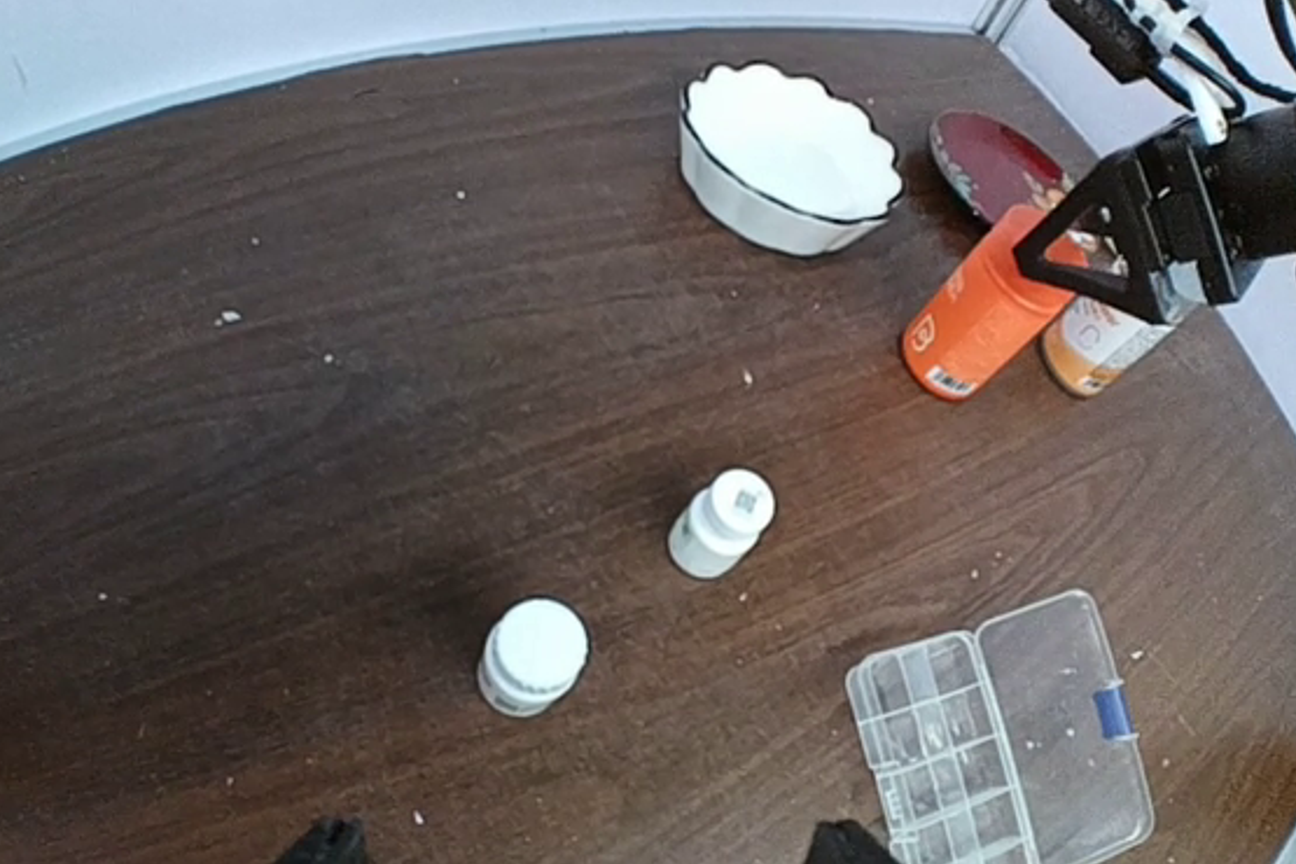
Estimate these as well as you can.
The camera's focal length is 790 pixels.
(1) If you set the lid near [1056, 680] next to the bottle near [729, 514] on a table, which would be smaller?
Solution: bottle
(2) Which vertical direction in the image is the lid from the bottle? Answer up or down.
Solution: down
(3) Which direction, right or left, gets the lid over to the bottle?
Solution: left
